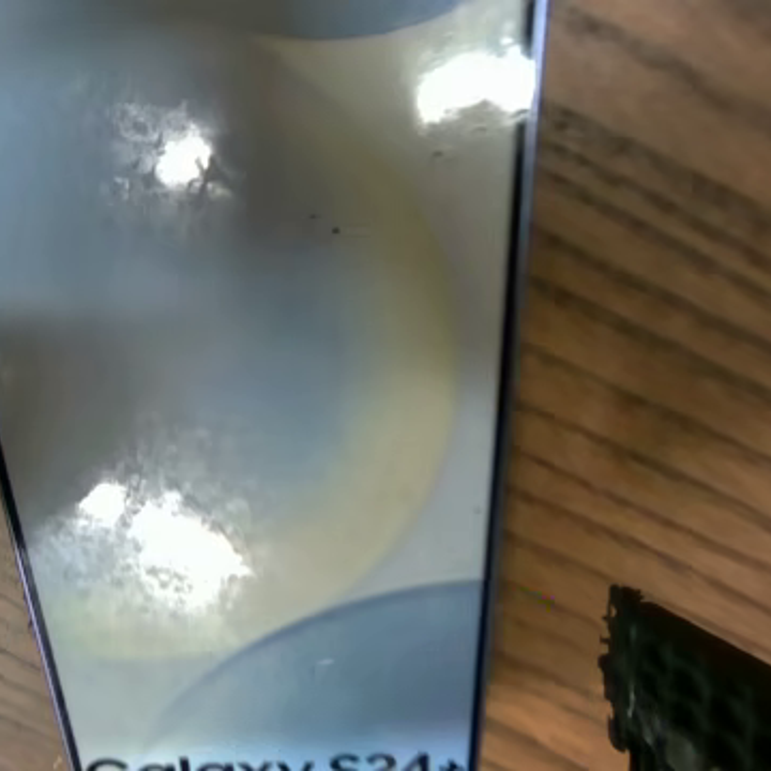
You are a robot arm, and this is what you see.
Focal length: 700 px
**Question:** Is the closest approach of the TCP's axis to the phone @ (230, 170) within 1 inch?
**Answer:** no

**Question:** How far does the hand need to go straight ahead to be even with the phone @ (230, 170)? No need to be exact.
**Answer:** about 2 centimetres

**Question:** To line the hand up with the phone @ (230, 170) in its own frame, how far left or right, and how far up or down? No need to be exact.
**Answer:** left 1 centimetre, then up 6 centimetres

